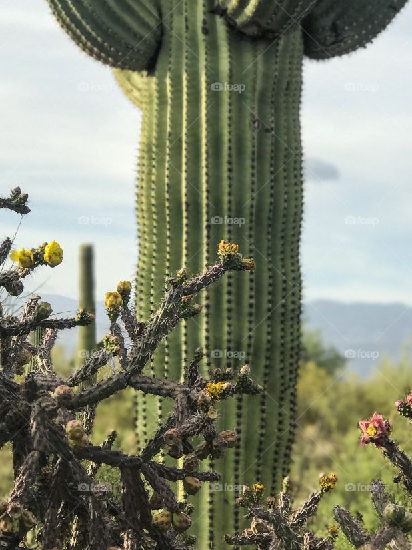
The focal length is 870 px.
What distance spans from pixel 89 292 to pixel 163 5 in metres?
7.55

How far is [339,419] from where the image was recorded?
17.4 metres

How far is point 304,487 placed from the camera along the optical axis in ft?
27.5

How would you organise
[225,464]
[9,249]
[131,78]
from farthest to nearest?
[131,78] > [225,464] > [9,249]

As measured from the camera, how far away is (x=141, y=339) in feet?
7.75

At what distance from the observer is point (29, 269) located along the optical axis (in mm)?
2307

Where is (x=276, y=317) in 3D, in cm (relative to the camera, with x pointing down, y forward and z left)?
(26, 542, -44)

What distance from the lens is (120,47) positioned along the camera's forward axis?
235 inches

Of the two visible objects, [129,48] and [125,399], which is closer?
[129,48]

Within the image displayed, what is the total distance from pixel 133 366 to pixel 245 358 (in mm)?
3054

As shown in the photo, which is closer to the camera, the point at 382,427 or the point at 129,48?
the point at 382,427

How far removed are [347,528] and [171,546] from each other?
49 centimetres

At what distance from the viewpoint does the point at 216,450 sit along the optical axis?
2222mm

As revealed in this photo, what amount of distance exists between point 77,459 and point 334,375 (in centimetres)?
1962

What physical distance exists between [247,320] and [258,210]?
0.69m

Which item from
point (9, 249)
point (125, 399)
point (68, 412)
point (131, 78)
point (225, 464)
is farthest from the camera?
point (125, 399)

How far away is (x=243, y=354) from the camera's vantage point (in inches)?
207

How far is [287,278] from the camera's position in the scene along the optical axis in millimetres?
5504

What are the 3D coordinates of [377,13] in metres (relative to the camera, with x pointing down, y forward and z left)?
(-1.83, 6.20, -1.20)

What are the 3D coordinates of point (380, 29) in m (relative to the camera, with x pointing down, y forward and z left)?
(-1.75, 6.31, -1.24)

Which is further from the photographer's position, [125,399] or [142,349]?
[125,399]

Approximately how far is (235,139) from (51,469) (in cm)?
349

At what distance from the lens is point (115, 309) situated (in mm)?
2464
